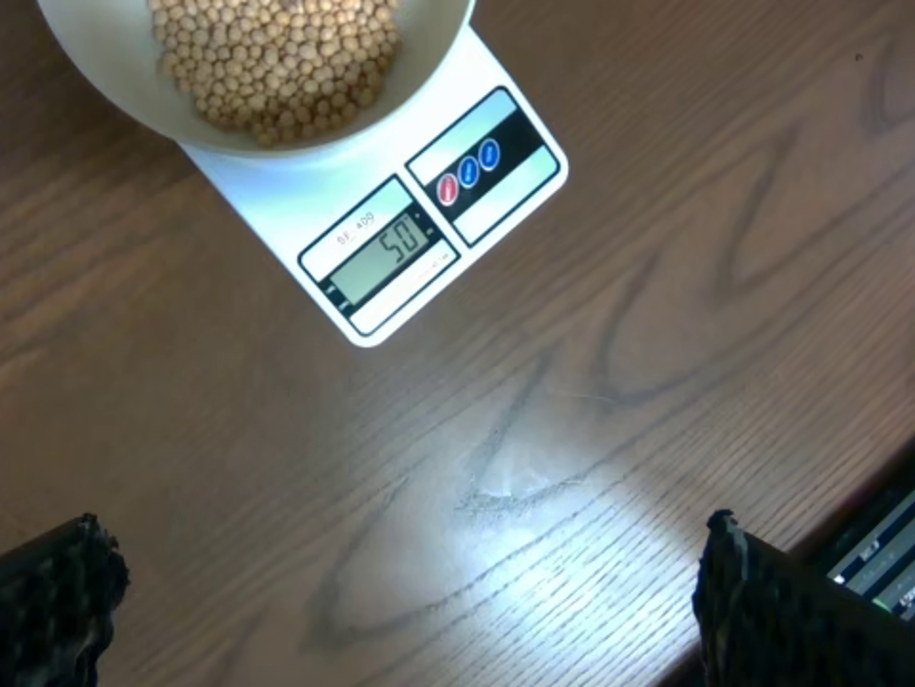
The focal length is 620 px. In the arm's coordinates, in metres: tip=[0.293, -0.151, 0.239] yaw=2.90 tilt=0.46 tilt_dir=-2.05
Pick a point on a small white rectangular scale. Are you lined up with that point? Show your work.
Small white rectangular scale: pixel (378, 218)
Spot straight below the gripper: (360, 401)
Error right in the picture ≈ 0.008 m
Error up in the picture ≈ 0.096 m
Picture right, in the arm's axes = (cos(yaw), sin(yaw)) = (cos(2.90), sin(2.90)) = (-0.971, 0.239)
Picture up, in the arm's axes = (-sin(yaw), cos(yaw)) = (-0.239, -0.971)
Move = error right × picture right + error up × picture up = 0.008 × (-0.971, 0.239) + 0.096 × (-0.239, -0.971) = (-0.031, -0.091) m
Target = tip + move = (0.293, -0.151) + (-0.031, -0.091) = (0.262, -0.242) m
Length of the move = √((-0.031)² + (-0.091)²) = 0.096 m
Lined up (within 0.02 m)? 0.096 ≥ 0.02, so no
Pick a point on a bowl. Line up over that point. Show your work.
Bowl: pixel (128, 69)
Spot straight below the gripper: (360, 401)
Error right in the picture ≈ -0.099 m
Error up in the picture ≈ 0.146 m
Picture right, in the arm's axes = (cos(yaw), sin(yaw)) = (cos(2.90), sin(2.90)) = (-0.971, 0.239)
Picture up, in the arm's axes = (-sin(yaw), cos(yaw)) = (-0.239, -0.971)
Move = error right × picture right + error up × picture up = -0.099 × (-0.971, 0.239) + 0.146 × (-0.239, -0.971) = (0.061, -0.165) m
Target = tip + move = (0.293, -0.151) + (0.061, -0.165) = (0.354, -0.316) m
Length of the move = √(0.061² + (-0.165)²) = 0.176 m
Lined up already (within 0.02 m)? 0.176 ≥ 0.02, so no
